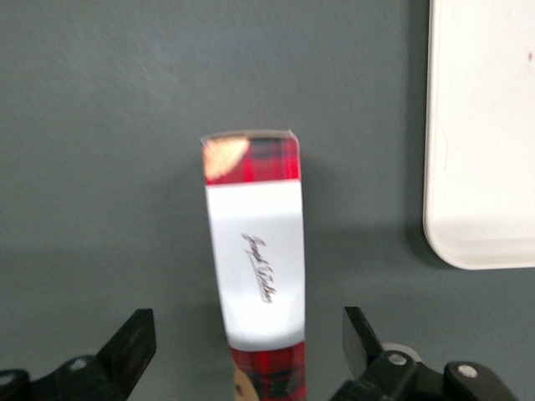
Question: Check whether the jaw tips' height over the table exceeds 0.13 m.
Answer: no

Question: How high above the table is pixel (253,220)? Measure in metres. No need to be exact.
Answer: 0.09 m

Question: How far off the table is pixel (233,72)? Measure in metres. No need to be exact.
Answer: 0.00 m

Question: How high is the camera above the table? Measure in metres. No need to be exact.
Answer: 0.21 m

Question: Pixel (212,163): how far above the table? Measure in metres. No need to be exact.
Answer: 0.09 m

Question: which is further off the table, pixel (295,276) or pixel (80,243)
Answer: pixel (295,276)

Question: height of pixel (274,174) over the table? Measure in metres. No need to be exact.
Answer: 0.09 m

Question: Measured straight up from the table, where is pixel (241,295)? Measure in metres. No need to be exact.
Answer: 0.09 m

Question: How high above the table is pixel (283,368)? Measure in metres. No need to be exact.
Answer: 0.09 m

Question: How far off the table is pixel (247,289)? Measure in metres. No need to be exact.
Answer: 0.09 m

